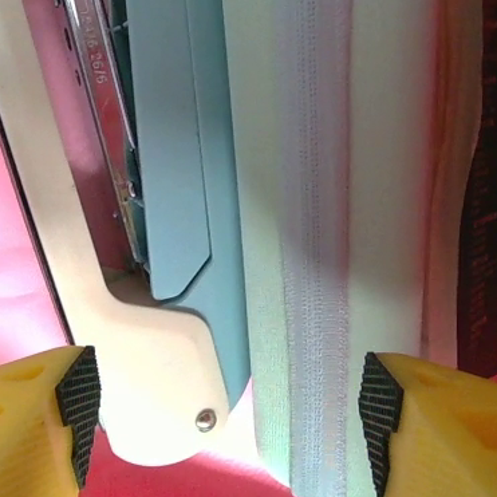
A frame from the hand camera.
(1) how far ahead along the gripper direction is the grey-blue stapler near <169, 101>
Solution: Approximately 6.1 centimetres
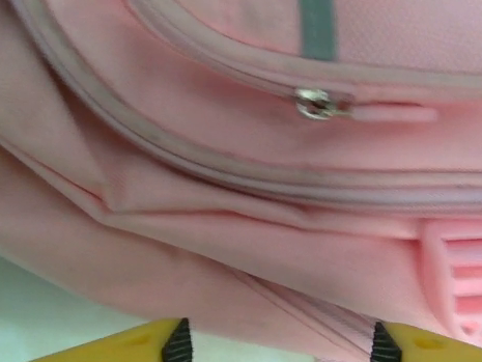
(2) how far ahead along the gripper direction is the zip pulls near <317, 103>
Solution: Approximately 3.2 centimetres
